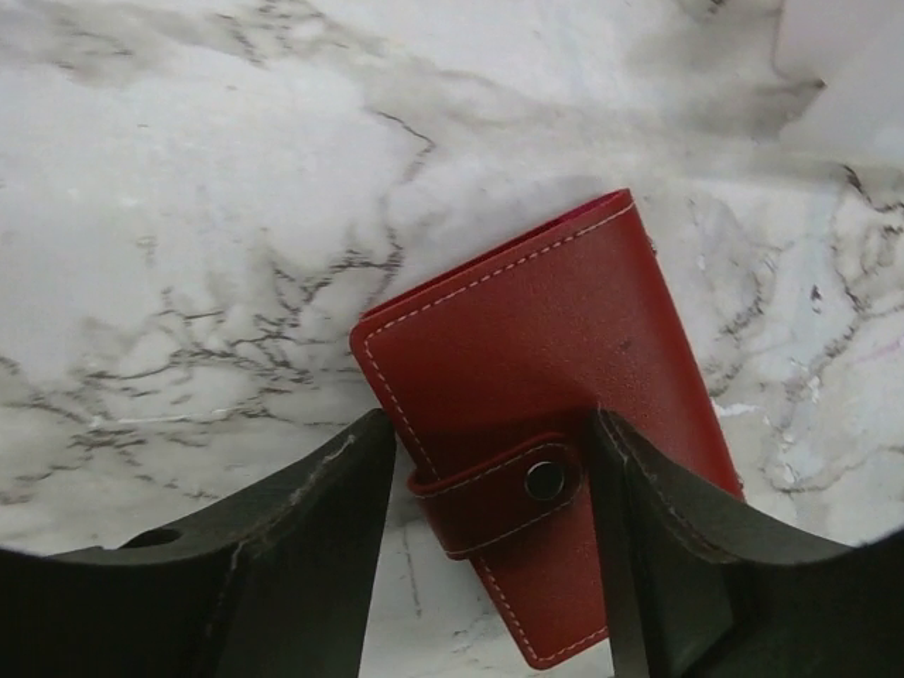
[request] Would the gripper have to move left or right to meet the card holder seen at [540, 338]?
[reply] Right.
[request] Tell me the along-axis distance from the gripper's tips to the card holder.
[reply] ~0.5 in.
